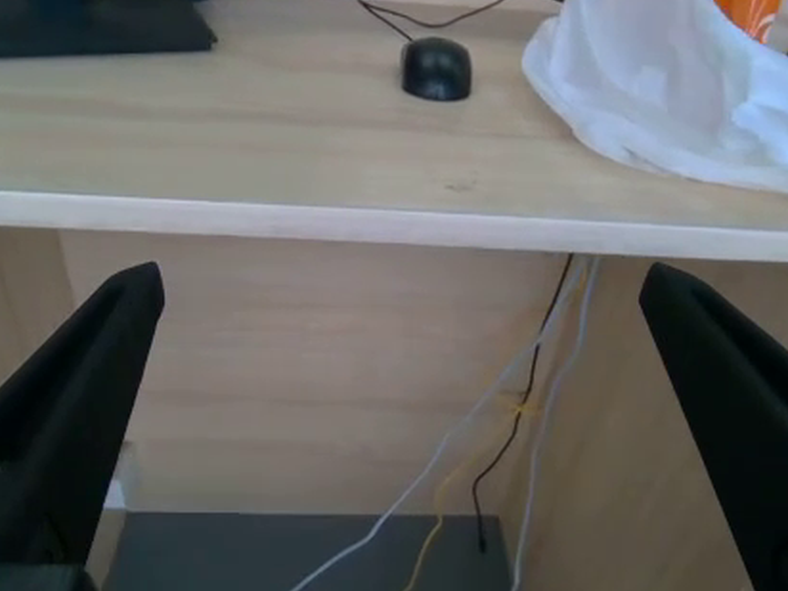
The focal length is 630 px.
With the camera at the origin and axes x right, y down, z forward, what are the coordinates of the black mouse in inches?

(2.1, -7.1, 17.5)

